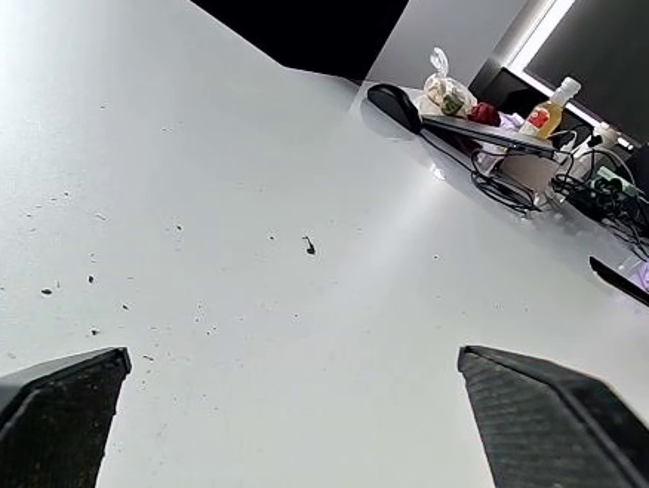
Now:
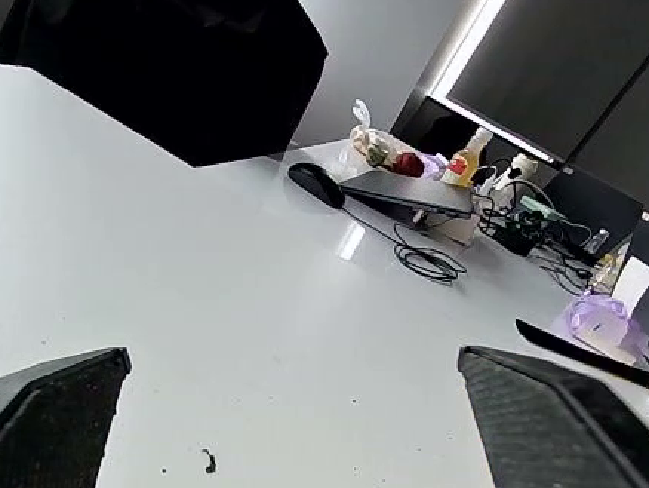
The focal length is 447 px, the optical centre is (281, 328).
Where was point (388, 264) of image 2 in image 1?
[463, 192]
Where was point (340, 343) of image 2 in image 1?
[420, 221]
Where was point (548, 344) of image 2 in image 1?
[622, 287]
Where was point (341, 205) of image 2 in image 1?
[419, 131]
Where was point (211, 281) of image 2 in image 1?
[300, 144]
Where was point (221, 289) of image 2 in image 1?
[310, 153]
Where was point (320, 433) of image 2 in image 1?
[406, 271]
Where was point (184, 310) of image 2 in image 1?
[278, 155]
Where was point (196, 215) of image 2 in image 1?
[283, 98]
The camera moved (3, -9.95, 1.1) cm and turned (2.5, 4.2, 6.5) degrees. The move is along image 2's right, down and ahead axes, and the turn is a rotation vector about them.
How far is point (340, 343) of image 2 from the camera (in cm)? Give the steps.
Match in image 1: (420, 221)
Lens distortion: small
With the camera's turn undone = (420, 221) rotated by (-2.5, -4.2, -6.5) degrees = (372, 230)
Shift in y = 230 - 343 = -113 px
Pixels from centre = 230 - 328 = -98 px
Depth = (focal length * move down - pixels from centre * move ahead) / shift = (447 * (-9.95) - (-98) * 1.1) / (-113) = (-4447.65 - (-107.8)) / (-113) = -4339.85 / (-113) = 38.4 cm
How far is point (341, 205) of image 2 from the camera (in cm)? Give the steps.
Match in image 1: (419, 131)
Lens distortion: small
With the camera's turn undone = (419, 131) rotated by (-2.5, -4.2, -6.5) degrees = (361, 145)
Shift in y = 145 - 205 = -60 px
Pixels from centre = 145 - 328 = -183 px
Depth = (focal length * move down - pixels from centre * move ahead) / shift = (447 * (-9.95) - (-183) * 1.1) / (-60) = (-4447.65 - (-201.3)) / (-60) = -4246.35 / (-60) = 70.8 cm
